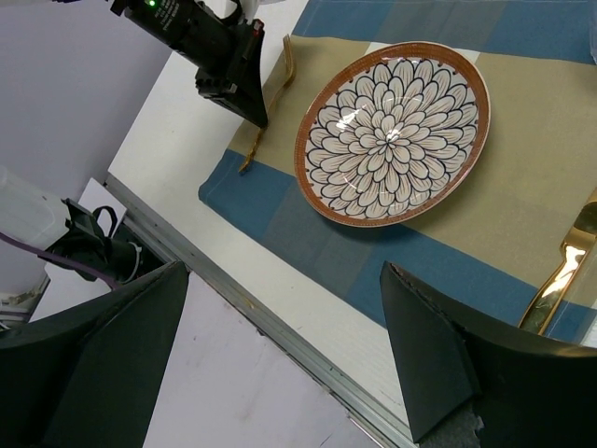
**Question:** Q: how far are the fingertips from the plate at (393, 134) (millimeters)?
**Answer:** Something like 290 millimeters.

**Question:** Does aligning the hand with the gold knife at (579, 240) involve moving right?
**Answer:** Yes.

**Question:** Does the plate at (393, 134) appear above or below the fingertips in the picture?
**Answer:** In the picture, the plate at (393, 134) is above the fingertips.

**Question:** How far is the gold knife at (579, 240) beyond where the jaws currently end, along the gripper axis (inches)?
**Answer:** 3.5 inches forward.

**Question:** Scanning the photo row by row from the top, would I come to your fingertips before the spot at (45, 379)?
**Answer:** Yes.

